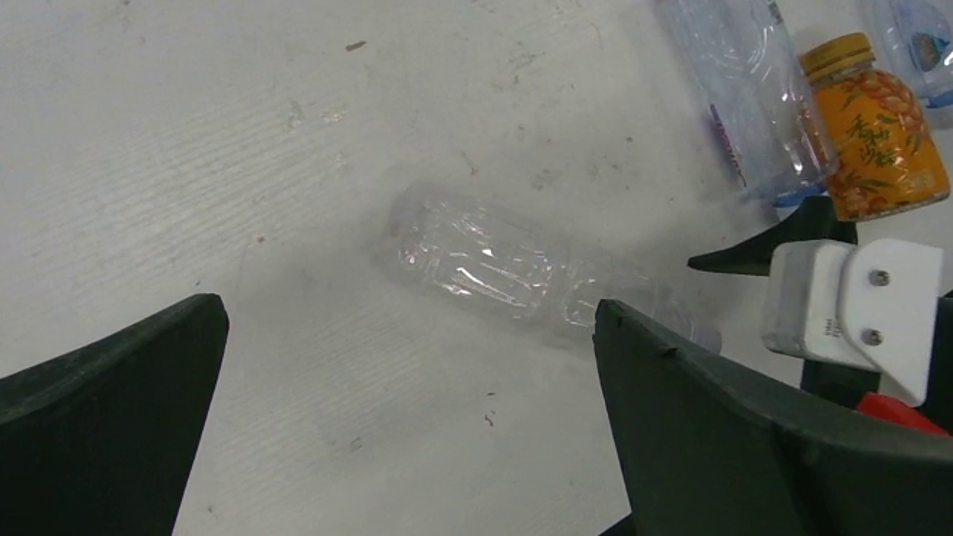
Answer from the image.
1. How long is the orange bottle located at (x=890, y=179) at its longest point? Give it in cm.
About 11.8 centimetres, I think.
2. How far off is the orange bottle located at (x=890, y=179) from whoever took this picture? Give it in cm.
I'd estimate 38.4 centimetres.
